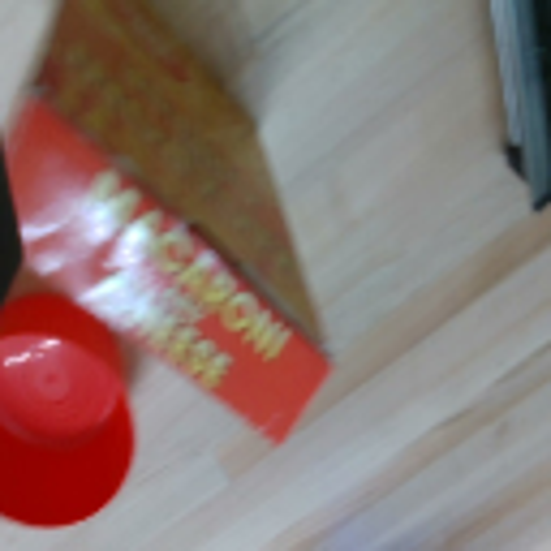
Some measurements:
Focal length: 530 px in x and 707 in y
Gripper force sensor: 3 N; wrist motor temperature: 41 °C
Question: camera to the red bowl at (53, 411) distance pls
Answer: 15.2 inches

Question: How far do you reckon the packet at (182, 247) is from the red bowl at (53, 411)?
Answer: 10.4 inches

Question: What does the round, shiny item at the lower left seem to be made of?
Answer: Red plastic

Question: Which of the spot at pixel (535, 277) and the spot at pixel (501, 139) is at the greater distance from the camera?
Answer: The spot at pixel (535, 277)

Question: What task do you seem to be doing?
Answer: Handling items on a tabletop

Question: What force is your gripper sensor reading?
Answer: My gripper force sensor reads 3 N.

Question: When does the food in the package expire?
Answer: I can't tell the expiry date from this photo.

